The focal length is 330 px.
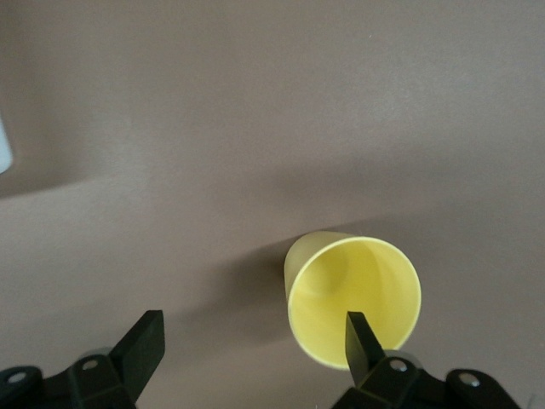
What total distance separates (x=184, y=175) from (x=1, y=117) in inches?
5.10

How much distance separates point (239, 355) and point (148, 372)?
5.59 inches

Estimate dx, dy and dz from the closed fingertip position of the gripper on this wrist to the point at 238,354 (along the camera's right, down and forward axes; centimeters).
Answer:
(-1.9, 5.5, 10.1)

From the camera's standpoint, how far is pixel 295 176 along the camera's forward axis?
25.6 centimetres

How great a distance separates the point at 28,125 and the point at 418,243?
309mm

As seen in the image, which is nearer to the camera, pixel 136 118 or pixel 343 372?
pixel 136 118

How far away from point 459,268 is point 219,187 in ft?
0.703

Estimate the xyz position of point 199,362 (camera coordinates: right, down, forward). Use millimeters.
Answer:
(-60, 123, 261)

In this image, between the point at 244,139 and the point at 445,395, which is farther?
the point at 244,139

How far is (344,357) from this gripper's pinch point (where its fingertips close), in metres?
0.065

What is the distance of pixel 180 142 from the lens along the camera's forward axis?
243 mm

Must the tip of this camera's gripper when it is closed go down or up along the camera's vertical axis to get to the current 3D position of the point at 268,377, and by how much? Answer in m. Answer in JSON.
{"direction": "down", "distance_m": 0.077}

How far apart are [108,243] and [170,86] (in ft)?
0.407

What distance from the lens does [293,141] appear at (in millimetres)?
254

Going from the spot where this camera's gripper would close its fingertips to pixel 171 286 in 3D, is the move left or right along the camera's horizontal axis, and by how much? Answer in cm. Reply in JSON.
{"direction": "left", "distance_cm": 6.9}

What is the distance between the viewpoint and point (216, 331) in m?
0.261

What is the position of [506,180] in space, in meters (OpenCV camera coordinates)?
(0.197, -0.024, 0.279)

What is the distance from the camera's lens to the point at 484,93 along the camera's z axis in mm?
269

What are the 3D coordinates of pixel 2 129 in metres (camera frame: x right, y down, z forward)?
(-0.188, -0.054, 0.226)

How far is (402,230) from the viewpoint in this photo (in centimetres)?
27.2

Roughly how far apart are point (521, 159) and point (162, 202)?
298 mm

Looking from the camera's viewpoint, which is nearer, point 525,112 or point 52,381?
point 52,381

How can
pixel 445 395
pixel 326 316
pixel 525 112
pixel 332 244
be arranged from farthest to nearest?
1. pixel 525 112
2. pixel 326 316
3. pixel 332 244
4. pixel 445 395

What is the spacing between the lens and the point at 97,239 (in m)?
0.243

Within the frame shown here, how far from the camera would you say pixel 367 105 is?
258 mm

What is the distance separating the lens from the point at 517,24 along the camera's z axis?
0.266 m

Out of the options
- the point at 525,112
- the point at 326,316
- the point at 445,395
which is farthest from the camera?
the point at 525,112
